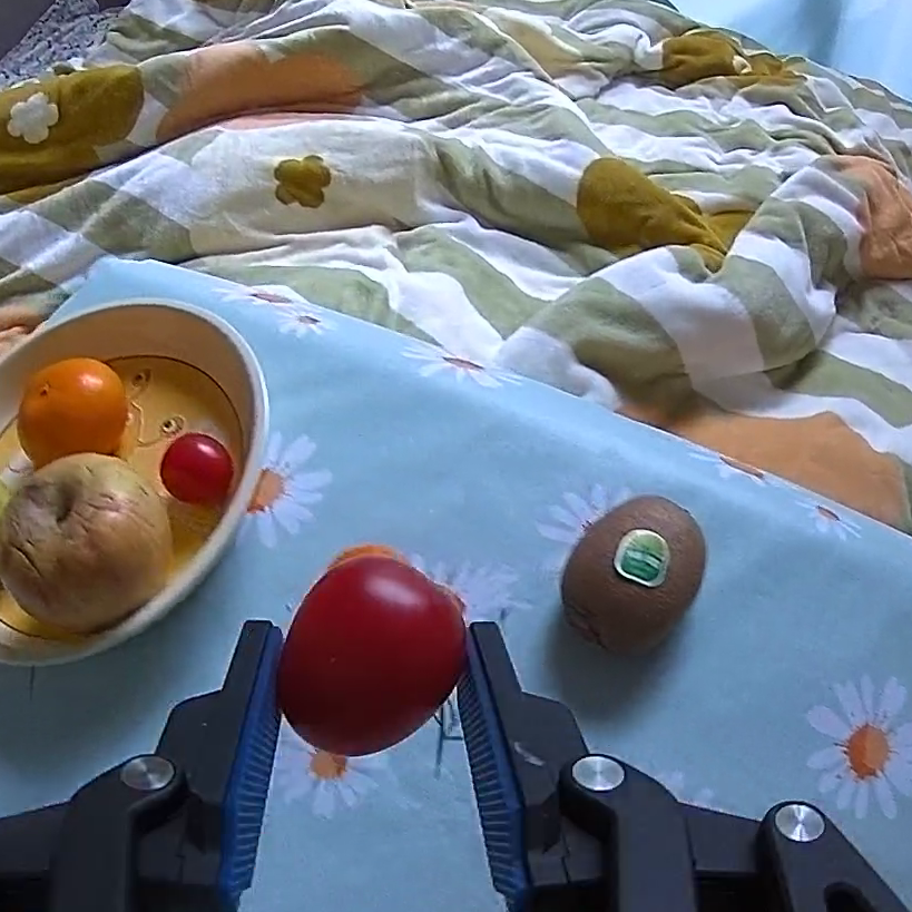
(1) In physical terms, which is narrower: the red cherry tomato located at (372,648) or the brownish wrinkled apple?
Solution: the red cherry tomato
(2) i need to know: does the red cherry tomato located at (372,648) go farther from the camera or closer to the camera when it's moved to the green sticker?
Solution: farther
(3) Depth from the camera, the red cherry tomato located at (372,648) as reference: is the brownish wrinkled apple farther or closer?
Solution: farther
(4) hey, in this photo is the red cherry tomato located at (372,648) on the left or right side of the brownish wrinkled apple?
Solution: right
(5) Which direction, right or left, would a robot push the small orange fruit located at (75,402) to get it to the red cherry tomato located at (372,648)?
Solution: right
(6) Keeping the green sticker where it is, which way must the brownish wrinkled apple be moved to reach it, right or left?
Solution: right
